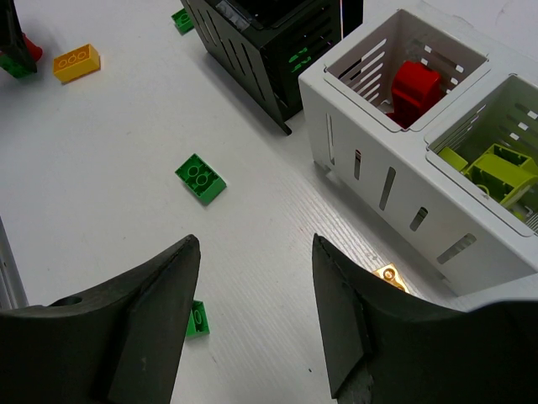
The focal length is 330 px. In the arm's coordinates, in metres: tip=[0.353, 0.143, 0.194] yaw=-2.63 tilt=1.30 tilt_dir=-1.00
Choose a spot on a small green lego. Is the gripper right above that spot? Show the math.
Small green lego: at (198, 326)
Where the gripper would land: (301, 297)
Error right in the image ≈ -0.098 m
Error up in the image ≈ -0.025 m
Image right, in the arm's axes = (cos(yaw), sin(yaw)) = (cos(-2.63), sin(-2.63)) = (-0.872, -0.490)
Image up, in the arm's axes = (-sin(yaw), cos(yaw)) = (0.490, -0.872)
Move = error right × image right + error up × image up = -0.098 × (-0.872, -0.490) + (-0.025) × (0.490, -0.872) = (0.073, 0.070) m
Goal = tip + move = (0.353, 0.143) + (0.073, 0.070) = (0.426, 0.213) m
Length of the move = √(0.073² + 0.070²) = 0.101 m
Lined up (within 0.02 m)? 0.101 ≥ 0.02, so no
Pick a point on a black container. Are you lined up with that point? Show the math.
Black container: at (266, 42)
Where the gripper would land: (301, 297)
Error right in the image ≈ -0.007 m
Error up in the image ≈ 0.177 m
Image right, in the arm's axes = (cos(yaw), sin(yaw)) = (cos(-2.63), sin(-2.63)) = (-0.872, -0.490)
Image up, in the arm's axes = (-sin(yaw), cos(yaw)) = (0.490, -0.872)
Move = error right × image right + error up × image up = -0.007 × (-0.872, -0.490) + 0.177 × (0.490, -0.872) = (0.093, -0.151) m
Goal = tip + move = (0.353, 0.143) + (0.093, -0.151) = (0.446, -0.008) m
Length of the move = √(0.093² + (-0.151)²) = 0.177 m
Lined up (within 0.02 m)? 0.177 ≥ 0.02, so no
